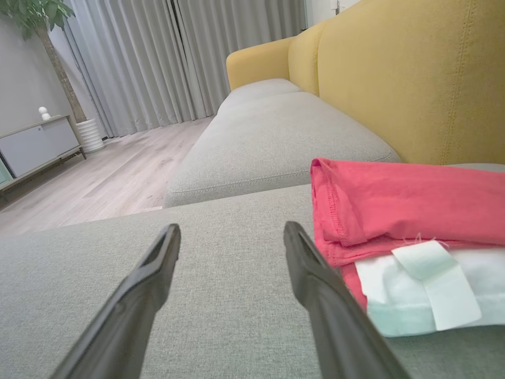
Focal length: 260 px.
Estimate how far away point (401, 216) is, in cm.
18.5
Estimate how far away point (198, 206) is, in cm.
42.4
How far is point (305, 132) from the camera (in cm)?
66.4
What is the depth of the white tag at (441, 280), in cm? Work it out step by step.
Physical span ≈ 2.3 cm
Opposite edges: (426, 290), (461, 269)
Apparent span = √((461 - 426)² + (290 - 269)²) = 41 px
Depth = focal length × physical span / apparent span = 260 × 2.3 / 41 = 14.6 cm
